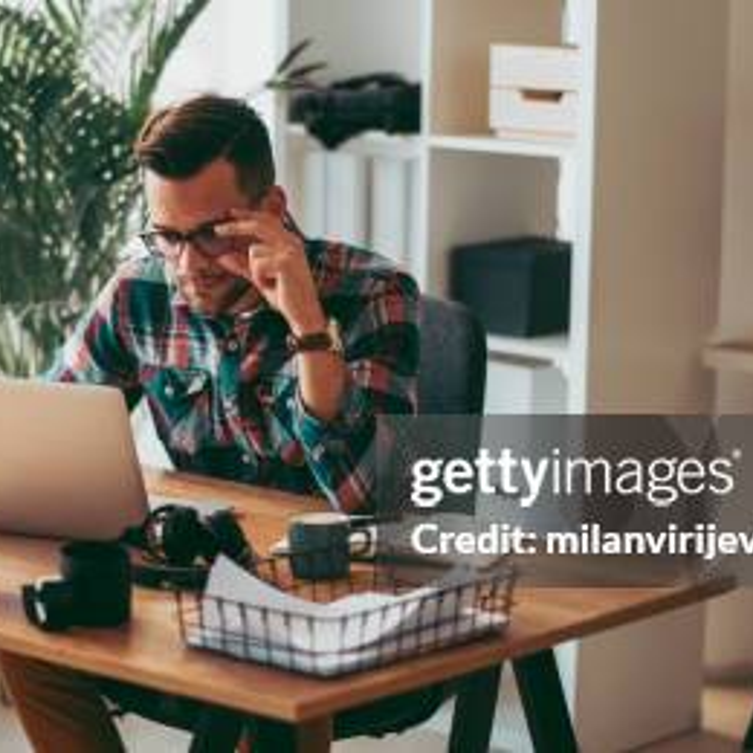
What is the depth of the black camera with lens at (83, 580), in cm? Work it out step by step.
Endpoints: (21, 587), (132, 587)
Physical size ~ 12.1 cm
Size in pixels = 132 - 21 = 111 px
Focal length ~ 2540 px
Distance = focal length * physical size / size in pixels = 2540 * 12.1 / 111 = 276.9 cm
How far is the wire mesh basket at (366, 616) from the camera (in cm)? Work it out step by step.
Endpoints: (177, 612), (509, 619)
Physical size ~ 34.4 cm
Size in pixels = sqrt((509 - 177)**2 + (619 - 612)**2) = 332 px
Distance = focal length * physical size / size in pixels = 2540 * 34.4 / 332 = 263.2 cm
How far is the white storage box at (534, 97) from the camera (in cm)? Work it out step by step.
Endpoints: (534, 45), (534, 139)
Physical size ~ 16.3 cm
Size in pixels = 139 - 45 = 94 px
Distance = focal length * physical size / size in pixels = 2540 * 16.3 / 94 = 440.4 cm
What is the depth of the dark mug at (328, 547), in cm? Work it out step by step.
Endpoints: (290, 522), (371, 522)
Physical size ~ 9.4 cm
Size in pixels = 371 - 290 = 81 px
Distance = focal length * physical size / size in pixels = 2540 * 9.4 / 81 = 294.8 cm
